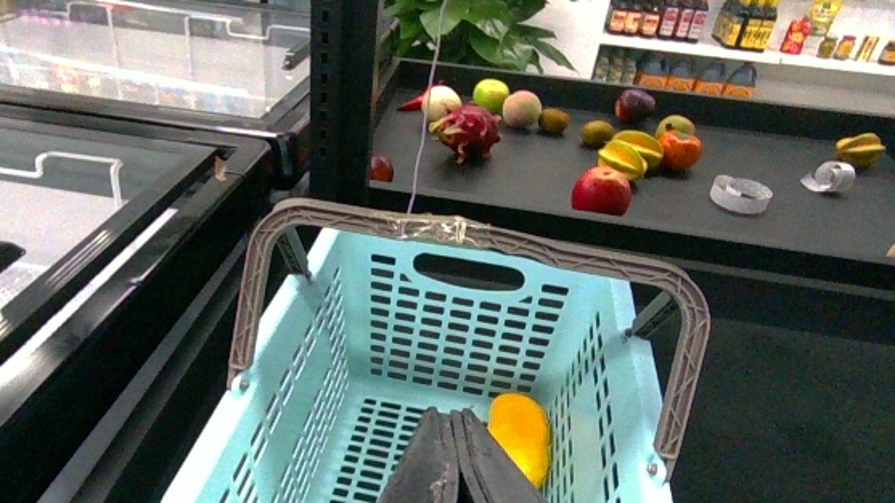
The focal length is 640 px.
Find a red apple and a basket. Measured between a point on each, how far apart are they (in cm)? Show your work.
Red apple: pixel (600, 188), depth ~ 108.1 cm
Basket: pixel (383, 333), depth ~ 68.2 cm
Difference across the image ~ 43.3 cm
Depth difference = 108.1 - 68.2 = 39.9 cm
Straight-line distance = sqrt(difference across the image**2 + depth difference**2) = sqrt(43.3**2 + 39.9**2) = 58.9 cm
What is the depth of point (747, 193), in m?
1.21
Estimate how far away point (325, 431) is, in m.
0.63
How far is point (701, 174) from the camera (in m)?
1.31
